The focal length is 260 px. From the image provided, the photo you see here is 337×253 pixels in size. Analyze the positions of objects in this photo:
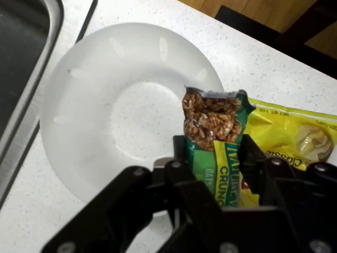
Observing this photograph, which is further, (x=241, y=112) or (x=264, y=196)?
(x=241, y=112)

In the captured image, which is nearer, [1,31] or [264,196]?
[264,196]

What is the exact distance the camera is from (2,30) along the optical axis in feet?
1.20

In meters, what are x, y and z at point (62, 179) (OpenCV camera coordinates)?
(-0.123, 0.061, 0.295)

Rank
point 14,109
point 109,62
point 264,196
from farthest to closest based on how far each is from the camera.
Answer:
1. point 14,109
2. point 109,62
3. point 264,196

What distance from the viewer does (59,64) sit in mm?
277

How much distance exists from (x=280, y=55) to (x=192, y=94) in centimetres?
21.6

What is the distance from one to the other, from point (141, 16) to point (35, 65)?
15.6 cm

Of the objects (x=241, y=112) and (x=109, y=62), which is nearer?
(x=241, y=112)

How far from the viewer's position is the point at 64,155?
0.30m

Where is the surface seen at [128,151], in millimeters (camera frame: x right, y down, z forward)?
(-55, 33, 347)

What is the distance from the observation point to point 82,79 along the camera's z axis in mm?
299

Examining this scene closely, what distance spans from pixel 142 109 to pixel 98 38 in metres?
0.11

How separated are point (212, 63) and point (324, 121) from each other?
149 mm

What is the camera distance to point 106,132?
34.5 centimetres

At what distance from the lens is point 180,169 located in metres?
0.12

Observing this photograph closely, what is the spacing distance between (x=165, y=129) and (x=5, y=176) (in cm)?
24.2

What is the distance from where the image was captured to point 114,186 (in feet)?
0.36

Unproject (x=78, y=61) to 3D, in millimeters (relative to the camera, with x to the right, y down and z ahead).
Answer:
(-100, -72, 285)

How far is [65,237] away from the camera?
83 mm

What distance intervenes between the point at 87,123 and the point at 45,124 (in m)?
0.05

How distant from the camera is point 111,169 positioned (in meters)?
0.33

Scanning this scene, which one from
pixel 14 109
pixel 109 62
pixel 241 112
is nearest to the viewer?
pixel 241 112
